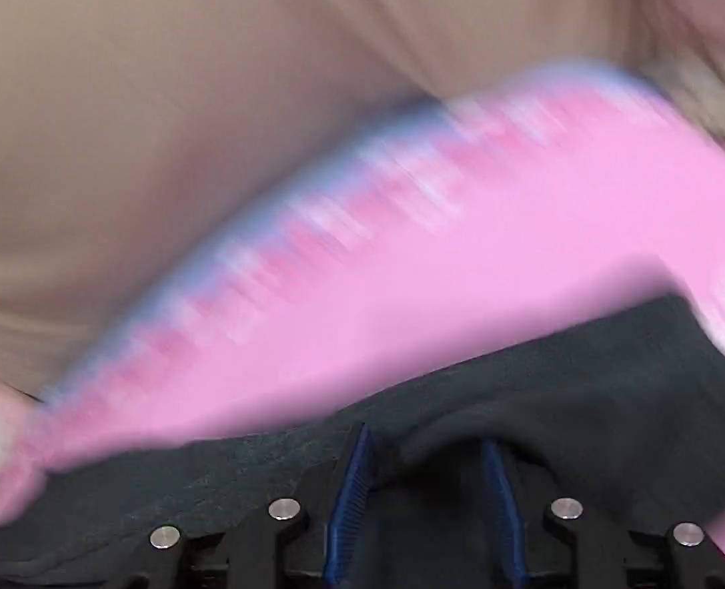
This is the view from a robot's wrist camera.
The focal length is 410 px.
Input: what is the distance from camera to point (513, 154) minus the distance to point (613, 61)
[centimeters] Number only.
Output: -5.4
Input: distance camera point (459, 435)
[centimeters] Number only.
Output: 11.8
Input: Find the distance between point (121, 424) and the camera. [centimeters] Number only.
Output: 33.9
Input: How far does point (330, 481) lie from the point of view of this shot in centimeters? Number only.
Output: 8.9
